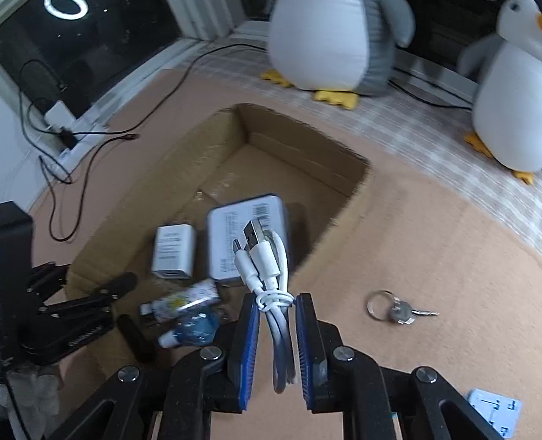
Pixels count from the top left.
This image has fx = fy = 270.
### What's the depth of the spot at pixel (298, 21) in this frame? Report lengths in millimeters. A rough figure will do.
Approximately 261 mm.

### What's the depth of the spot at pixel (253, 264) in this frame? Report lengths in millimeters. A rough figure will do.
Maybe 122 mm.

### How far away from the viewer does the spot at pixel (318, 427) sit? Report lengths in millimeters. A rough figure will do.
Approximately 166 mm.

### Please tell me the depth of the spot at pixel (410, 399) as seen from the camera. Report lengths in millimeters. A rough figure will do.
That's 58 mm.

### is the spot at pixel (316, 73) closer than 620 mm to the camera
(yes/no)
yes

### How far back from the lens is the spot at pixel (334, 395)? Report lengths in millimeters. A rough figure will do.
The spot at pixel (334, 395) sits about 63 mm away.

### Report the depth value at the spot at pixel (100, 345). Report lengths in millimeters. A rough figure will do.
Somewhere near 182 mm.

